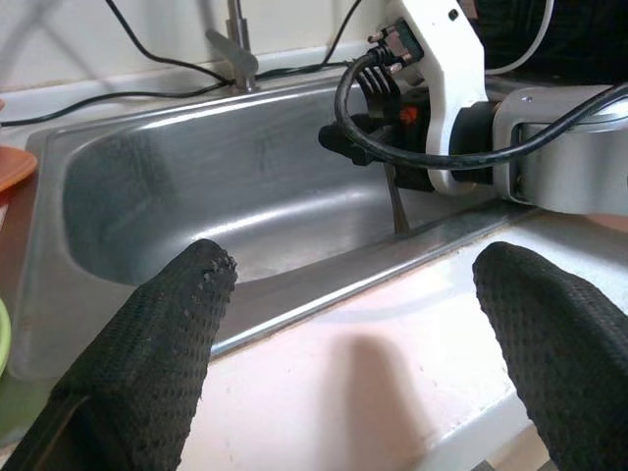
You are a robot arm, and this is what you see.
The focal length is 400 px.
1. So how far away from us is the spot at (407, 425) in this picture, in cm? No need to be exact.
13 cm.
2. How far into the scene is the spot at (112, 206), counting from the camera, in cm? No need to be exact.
41 cm.
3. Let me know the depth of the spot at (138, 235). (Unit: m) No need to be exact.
0.44 m.
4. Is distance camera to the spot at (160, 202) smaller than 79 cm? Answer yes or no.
Yes.
